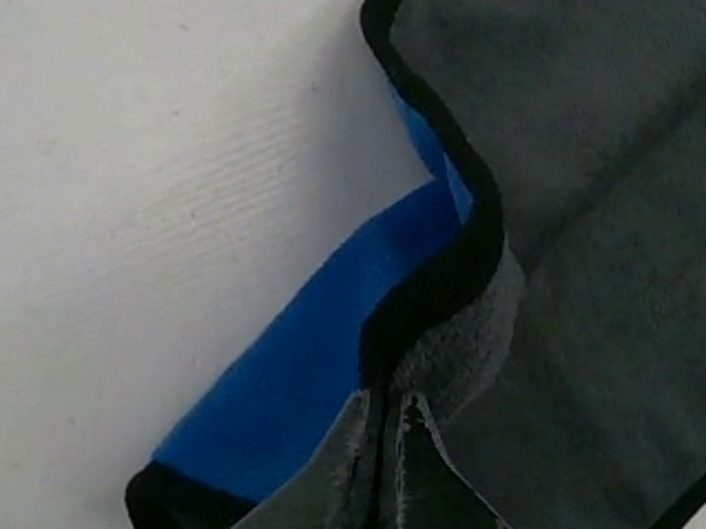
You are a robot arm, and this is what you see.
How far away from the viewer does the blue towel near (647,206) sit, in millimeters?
Close to 302 millimeters.

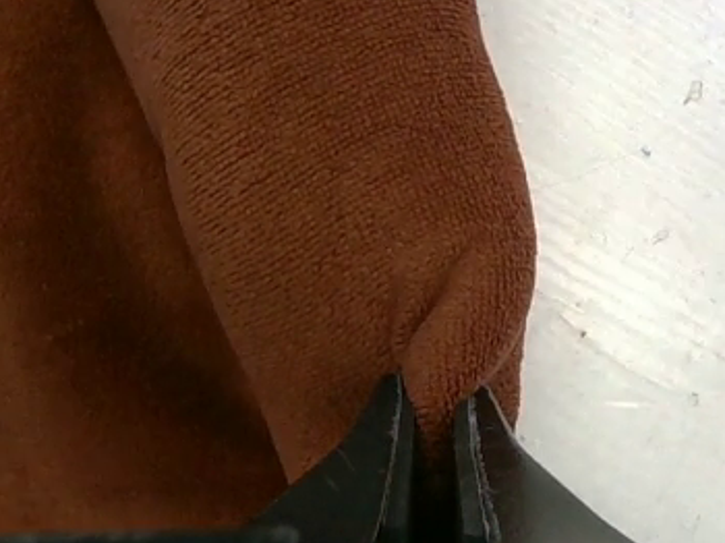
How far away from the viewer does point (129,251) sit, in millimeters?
Close to 173 millimeters.

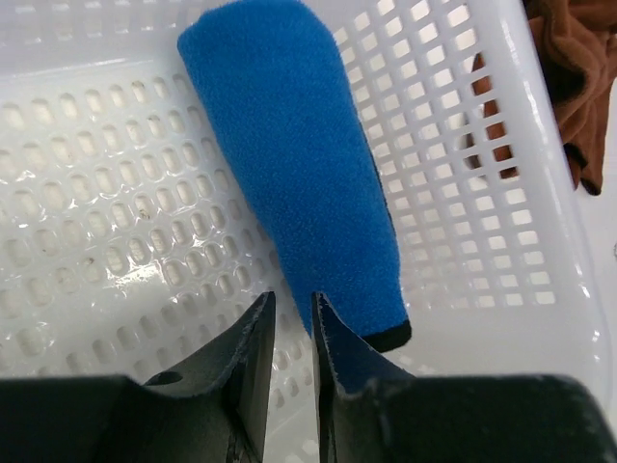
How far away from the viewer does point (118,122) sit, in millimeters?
Close to 156 millimeters.

